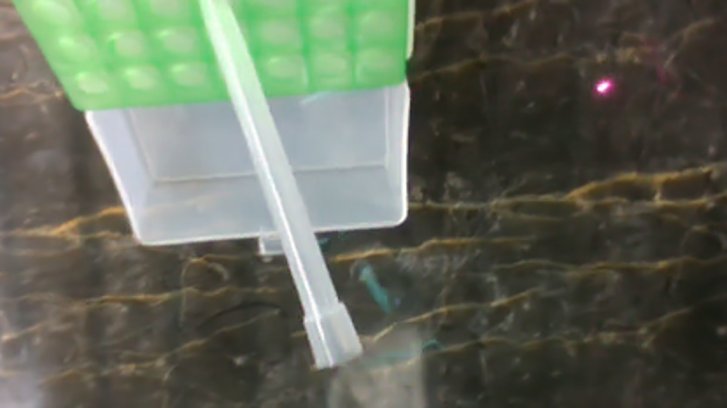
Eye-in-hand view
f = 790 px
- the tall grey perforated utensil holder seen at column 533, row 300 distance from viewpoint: Not found.
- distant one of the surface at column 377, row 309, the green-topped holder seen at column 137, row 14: The surface at column 377, row 309.
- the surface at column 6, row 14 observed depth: 36.5 cm.
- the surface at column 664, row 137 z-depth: 39.4 cm.
